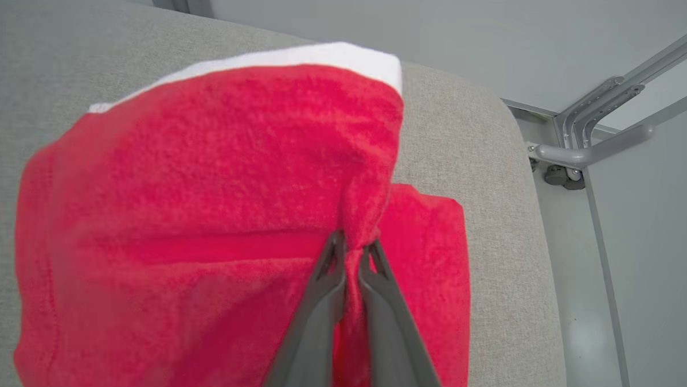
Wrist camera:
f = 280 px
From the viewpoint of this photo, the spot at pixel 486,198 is 0.28 m away.
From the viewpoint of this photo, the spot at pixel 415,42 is 0.64 m away.
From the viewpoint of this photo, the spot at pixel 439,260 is 0.21 m away.
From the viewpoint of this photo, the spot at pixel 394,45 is 0.65 m away.
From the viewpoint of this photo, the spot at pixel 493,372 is 0.21 m away.
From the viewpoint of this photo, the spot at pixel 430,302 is 0.19 m away.
